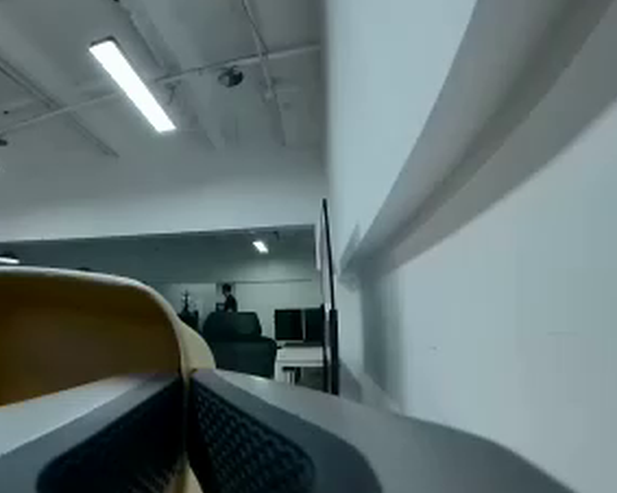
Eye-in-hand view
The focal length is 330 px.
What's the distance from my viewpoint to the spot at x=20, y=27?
1646 mm

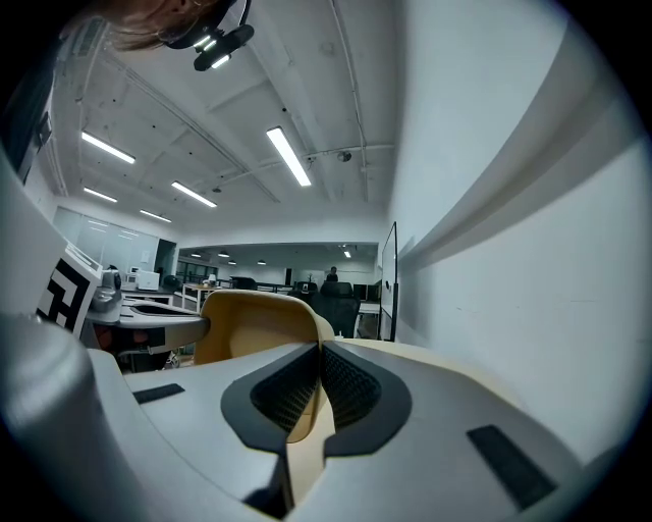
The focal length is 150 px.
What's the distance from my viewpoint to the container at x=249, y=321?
153 mm

